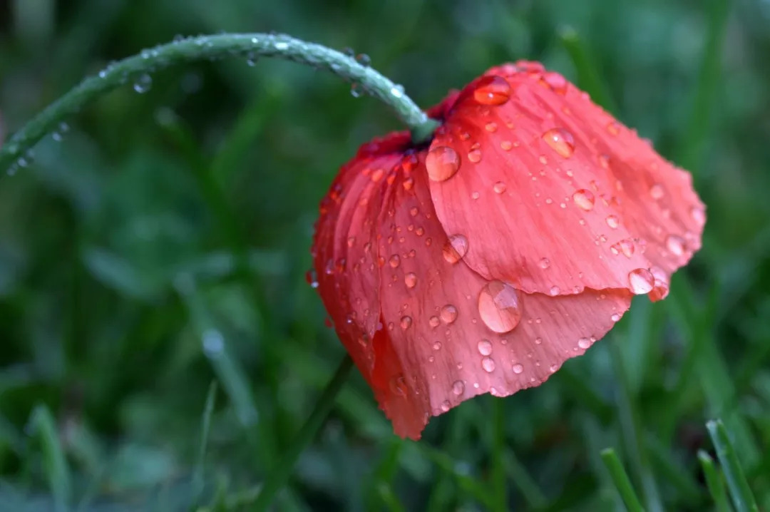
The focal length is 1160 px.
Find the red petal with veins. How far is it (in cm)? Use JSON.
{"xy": [560, 190], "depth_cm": 14.1}
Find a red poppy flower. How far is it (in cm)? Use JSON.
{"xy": [498, 243], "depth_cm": 13.8}
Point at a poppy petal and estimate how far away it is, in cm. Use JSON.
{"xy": [463, 318], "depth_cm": 13.7}
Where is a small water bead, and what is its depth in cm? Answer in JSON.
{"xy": [500, 306], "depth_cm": 13.6}
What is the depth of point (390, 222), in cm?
14.4
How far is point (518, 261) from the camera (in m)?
0.137
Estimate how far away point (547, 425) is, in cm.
20.4
